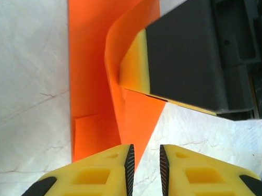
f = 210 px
Q1. What's the forward offset of the paper at (91, 55) from the fingertips along the tool axis? A rough figure will do.
A1. Approx. 2 in.

Q2. gripper to the paper at (91, 55): go left or go right?
A2. Left.

Q3. Up or down relative to the camera picture to get the arm pointing at the paper at (91, 55)?
A3. Up.

